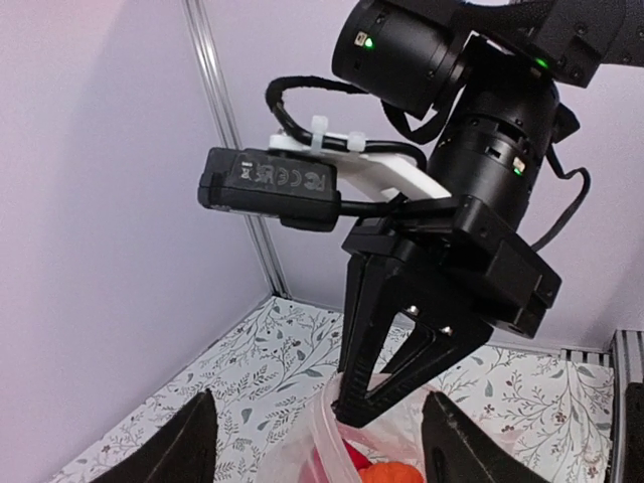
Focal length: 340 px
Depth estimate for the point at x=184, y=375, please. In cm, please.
It's about 58.9 centimetres away.
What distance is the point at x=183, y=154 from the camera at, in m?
0.618 metres or so.
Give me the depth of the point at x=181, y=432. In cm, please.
6.9 centimetres, roughly.
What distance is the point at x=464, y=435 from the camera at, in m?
The depth is 0.066 metres.
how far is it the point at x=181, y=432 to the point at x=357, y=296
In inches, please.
Somewhere around 3.9 inches.
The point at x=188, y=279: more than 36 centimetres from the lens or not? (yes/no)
Yes
